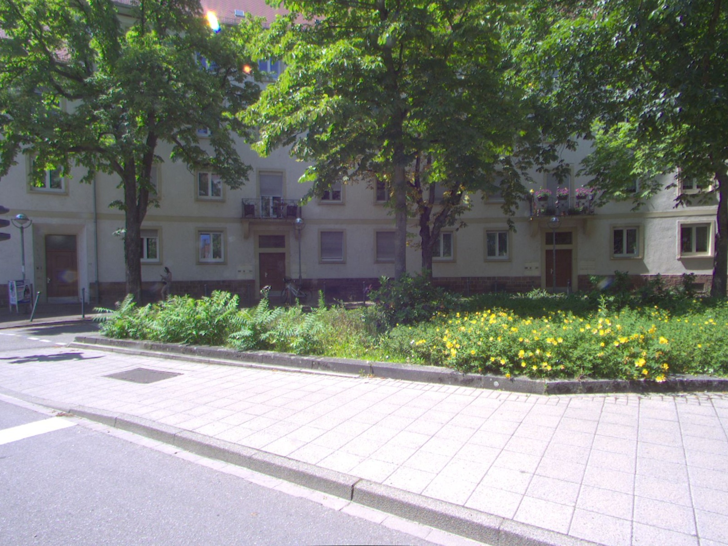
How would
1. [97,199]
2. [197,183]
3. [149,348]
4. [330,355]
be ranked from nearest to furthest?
1. [330,355]
2. [149,348]
3. [97,199]
4. [197,183]

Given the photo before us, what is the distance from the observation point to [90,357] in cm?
851

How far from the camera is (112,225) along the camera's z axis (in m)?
20.7

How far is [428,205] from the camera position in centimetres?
2066

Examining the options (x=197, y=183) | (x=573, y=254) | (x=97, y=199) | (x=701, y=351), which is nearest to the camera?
(x=701, y=351)

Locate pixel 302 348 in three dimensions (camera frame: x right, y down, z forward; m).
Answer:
(-0.95, 1.13, 6.94)

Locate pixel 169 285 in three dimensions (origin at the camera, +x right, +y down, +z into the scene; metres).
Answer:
(-9.04, 0.54, 20.58)

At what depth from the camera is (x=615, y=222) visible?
912 inches

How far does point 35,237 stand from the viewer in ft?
63.5

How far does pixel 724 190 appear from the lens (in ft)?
58.5

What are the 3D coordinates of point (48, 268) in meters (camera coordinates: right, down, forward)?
(-14.34, -0.18, 20.13)

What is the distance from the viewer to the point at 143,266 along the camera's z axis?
21.1 m

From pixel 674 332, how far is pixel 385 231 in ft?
62.7

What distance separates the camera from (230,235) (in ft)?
74.7

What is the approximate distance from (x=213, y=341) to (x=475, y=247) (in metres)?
18.5

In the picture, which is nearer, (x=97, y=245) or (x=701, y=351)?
(x=701, y=351)

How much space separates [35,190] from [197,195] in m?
6.65

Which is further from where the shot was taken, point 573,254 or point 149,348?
point 573,254

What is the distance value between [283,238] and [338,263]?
322cm

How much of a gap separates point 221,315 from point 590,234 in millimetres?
21083

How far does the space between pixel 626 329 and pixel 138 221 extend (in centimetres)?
1774

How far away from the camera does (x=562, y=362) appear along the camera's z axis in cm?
503

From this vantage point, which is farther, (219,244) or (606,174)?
(219,244)
